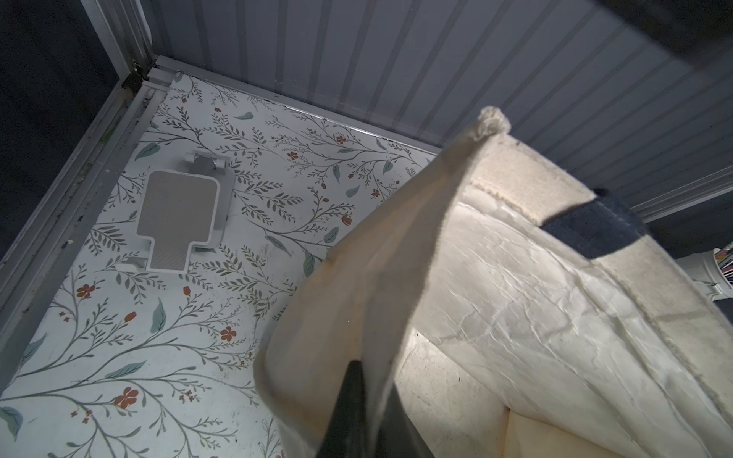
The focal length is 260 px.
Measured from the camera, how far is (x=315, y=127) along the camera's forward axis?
0.45m

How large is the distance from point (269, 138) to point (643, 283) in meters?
0.43

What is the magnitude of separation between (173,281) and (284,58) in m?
0.35

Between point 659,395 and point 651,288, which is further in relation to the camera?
point 659,395

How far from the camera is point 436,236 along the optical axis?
0.269ft

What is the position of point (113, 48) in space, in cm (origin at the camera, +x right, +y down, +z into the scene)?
(-35.0, -23.2, 35.5)

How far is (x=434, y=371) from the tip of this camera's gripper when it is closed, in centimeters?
26.8

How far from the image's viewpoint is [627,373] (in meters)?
0.16

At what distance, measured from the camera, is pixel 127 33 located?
1.182ft

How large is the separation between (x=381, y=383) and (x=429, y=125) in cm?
53.0

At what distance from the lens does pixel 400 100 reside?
1.582 feet

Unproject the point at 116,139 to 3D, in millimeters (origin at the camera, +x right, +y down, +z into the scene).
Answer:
(-323, -106, 331)

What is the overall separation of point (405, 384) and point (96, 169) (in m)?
0.44

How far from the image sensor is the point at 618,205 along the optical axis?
108mm

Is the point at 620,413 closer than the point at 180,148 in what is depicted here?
Yes

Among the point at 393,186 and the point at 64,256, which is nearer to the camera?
the point at 64,256

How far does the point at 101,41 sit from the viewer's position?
340 mm

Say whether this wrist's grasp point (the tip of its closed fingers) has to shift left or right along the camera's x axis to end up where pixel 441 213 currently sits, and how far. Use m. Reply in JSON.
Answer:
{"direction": "right", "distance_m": 0.025}

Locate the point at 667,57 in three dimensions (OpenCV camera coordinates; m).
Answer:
(0.481, -0.255, 0.408)

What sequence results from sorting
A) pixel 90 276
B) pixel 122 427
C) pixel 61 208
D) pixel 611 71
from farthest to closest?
pixel 611 71 > pixel 61 208 > pixel 90 276 > pixel 122 427

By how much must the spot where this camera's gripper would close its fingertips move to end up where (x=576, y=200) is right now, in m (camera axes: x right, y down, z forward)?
(0.088, -0.061, 0.012)

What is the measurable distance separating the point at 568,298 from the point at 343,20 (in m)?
0.41

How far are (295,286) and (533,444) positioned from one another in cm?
31.8

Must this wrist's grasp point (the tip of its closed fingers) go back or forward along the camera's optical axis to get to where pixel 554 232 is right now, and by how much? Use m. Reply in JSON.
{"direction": "forward", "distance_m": 0.026}

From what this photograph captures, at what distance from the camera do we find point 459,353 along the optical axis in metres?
0.30

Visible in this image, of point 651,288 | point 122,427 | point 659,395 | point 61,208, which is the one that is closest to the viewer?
point 651,288

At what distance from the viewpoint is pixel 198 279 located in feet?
0.96
